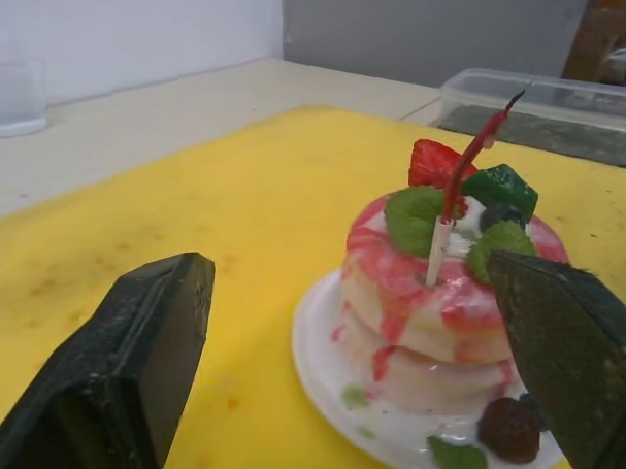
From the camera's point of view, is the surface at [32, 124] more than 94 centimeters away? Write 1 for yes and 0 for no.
0

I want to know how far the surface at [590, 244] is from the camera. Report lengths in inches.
10.9 inches

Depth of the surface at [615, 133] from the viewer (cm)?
38.5 centimeters

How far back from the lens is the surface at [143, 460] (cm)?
6.3 centimeters

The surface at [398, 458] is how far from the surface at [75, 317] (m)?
0.173 meters

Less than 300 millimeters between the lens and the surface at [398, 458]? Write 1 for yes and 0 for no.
1

